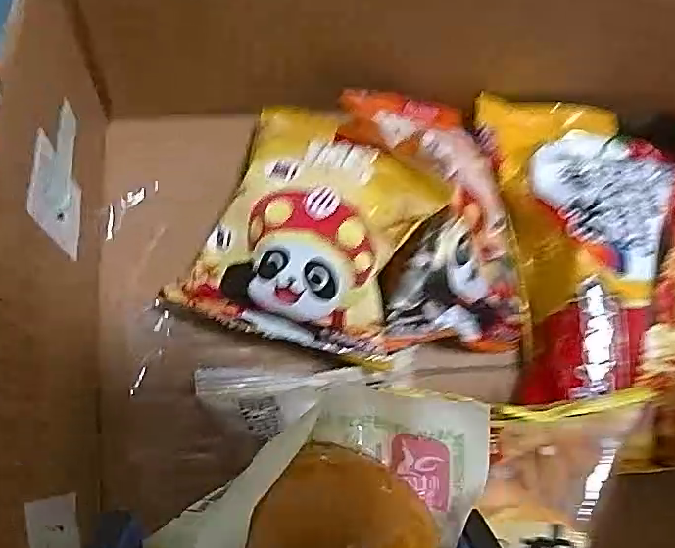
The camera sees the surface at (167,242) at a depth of 235 mm.
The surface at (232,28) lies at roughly 206 mm from the camera.
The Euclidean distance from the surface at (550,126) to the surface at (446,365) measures 120 mm.
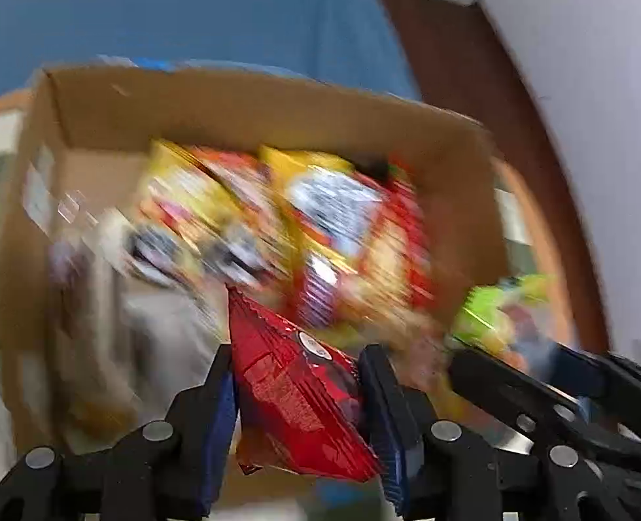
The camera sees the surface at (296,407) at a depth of 94 mm.
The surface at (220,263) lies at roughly 268 mm from the camera.
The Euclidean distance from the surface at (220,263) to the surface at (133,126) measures 117 mm.
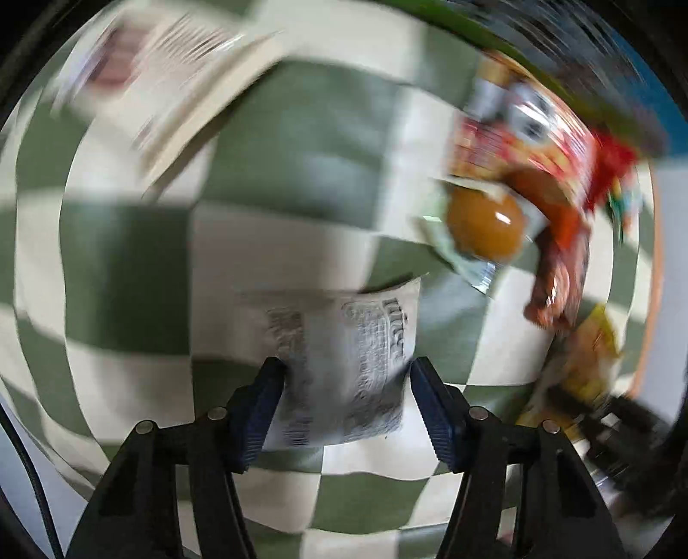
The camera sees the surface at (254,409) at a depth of 75 mm.
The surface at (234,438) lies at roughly 60 mm from the camera.
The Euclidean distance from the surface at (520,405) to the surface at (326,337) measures 183 mm.
